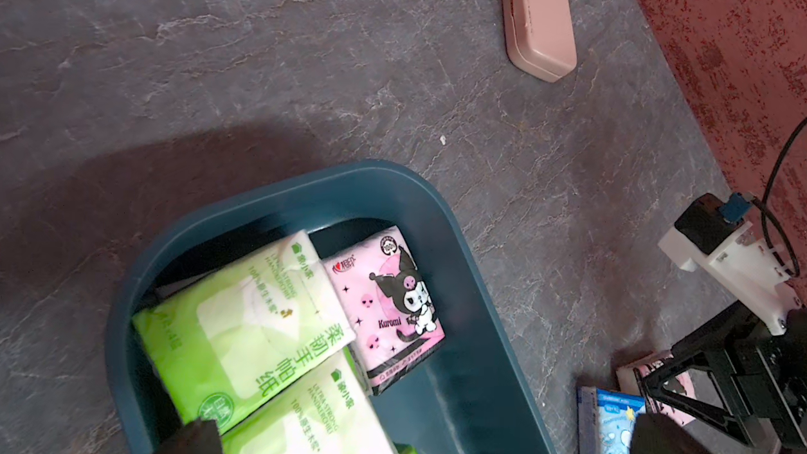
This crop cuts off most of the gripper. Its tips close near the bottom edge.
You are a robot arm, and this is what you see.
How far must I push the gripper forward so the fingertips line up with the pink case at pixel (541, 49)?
About 0.357 m, forward only.
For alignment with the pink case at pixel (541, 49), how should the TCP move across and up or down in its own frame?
Just 0.107 m to the right and 0.016 m up.
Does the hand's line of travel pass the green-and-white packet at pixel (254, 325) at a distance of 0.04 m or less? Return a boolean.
False
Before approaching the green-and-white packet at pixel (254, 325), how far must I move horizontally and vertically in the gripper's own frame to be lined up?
In the gripper frame, pointing the fingers straight at the green-and-white packet at pixel (254, 325) calls for a shift of 0.071 m to the left and 0.038 m down.
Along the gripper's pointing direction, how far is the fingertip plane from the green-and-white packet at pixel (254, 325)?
Roughly 0.073 m.
